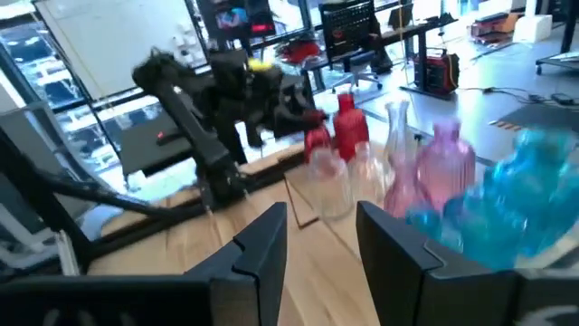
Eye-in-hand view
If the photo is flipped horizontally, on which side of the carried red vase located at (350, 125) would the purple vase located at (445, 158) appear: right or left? left
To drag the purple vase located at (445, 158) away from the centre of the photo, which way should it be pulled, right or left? right
